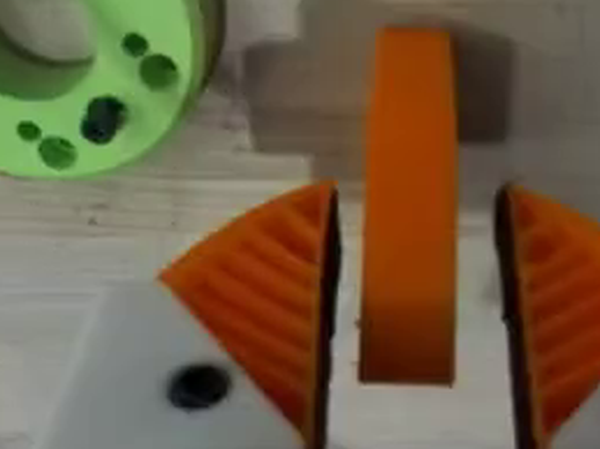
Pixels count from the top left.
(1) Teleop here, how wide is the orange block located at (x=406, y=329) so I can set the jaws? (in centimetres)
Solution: Maybe 2.0 cm.
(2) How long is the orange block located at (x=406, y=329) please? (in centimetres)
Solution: 8.6 cm.
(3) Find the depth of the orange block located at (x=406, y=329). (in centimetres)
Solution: Looks like 18.3 cm.
